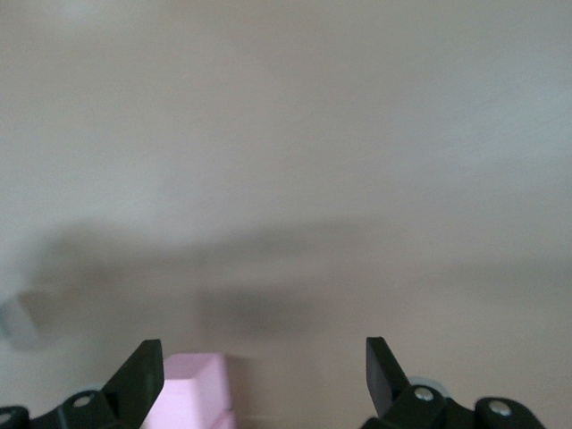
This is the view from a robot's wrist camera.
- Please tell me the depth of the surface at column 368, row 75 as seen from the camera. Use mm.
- The surface at column 368, row 75 has a depth from the camera of 313 mm.
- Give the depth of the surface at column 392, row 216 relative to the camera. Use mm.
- Relative to the camera, the surface at column 392, row 216 sits at a depth of 319 mm.
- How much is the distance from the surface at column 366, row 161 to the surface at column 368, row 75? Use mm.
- The Euclidean distance from the surface at column 366, row 161 to the surface at column 368, row 75 measures 77 mm.
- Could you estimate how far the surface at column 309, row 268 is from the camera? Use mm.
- The range from the camera to the surface at column 309, row 268 is 343 mm.
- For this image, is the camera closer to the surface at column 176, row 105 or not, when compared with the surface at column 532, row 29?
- Nope
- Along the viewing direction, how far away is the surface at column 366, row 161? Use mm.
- In this image, the depth of the surface at column 366, row 161 is roughly 320 mm.
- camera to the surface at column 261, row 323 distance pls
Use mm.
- The surface at column 261, row 323 is at a depth of 362 mm.
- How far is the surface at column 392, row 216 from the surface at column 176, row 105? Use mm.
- Straight-line distance, the surface at column 392, row 216 to the surface at column 176, row 105: 249 mm.
